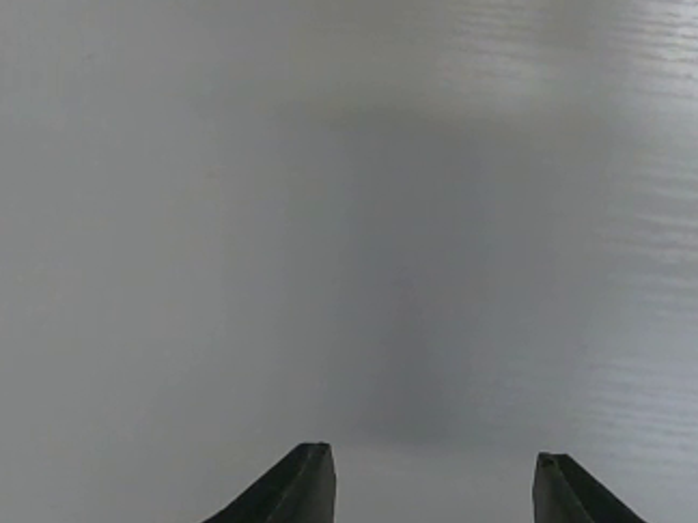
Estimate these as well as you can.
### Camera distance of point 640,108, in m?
0.217 metres

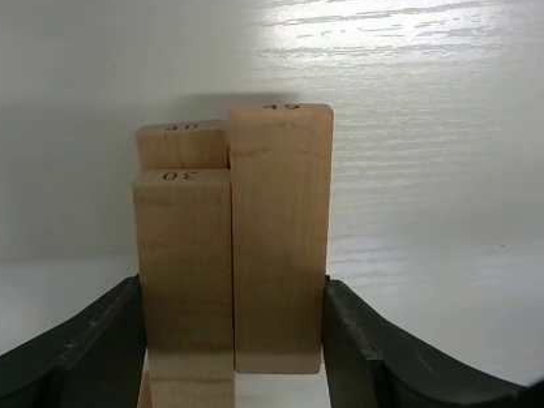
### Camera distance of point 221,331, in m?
0.141 metres

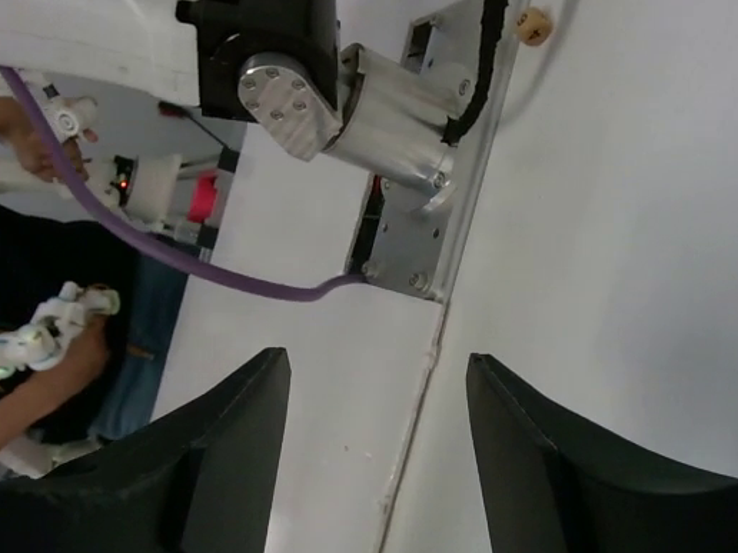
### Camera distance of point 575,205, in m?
0.264 metres

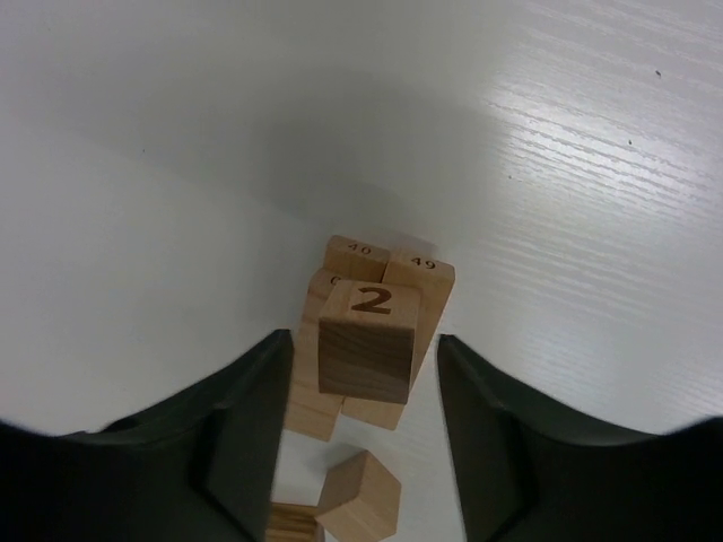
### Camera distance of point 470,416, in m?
0.093 metres

